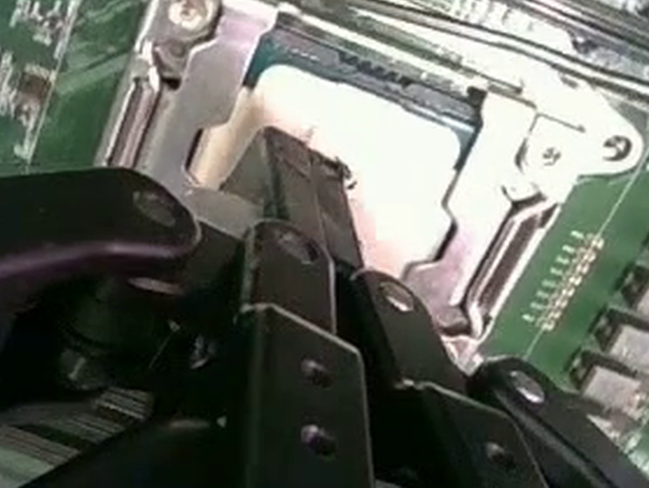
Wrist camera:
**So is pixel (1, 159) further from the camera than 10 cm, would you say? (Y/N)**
Y

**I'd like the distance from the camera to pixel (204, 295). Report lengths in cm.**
11.2 cm

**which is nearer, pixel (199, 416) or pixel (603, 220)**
pixel (199, 416)

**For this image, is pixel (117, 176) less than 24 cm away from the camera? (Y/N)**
Y

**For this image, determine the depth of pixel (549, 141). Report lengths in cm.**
17.2 cm

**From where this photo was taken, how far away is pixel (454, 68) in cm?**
16.9 cm

